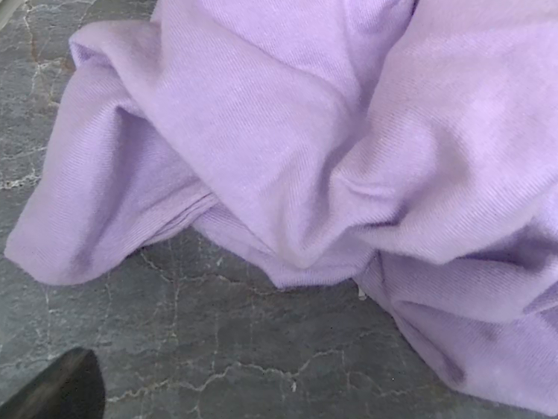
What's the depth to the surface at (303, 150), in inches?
Around 5.2 in.
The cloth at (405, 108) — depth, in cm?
Around 11.8 cm.
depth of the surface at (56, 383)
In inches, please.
Around 3.8 in.
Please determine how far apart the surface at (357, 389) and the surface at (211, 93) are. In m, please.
Around 0.090 m.
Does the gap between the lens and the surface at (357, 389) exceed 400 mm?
Nope.
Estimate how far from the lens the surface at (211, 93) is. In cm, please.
Around 13.6 cm.
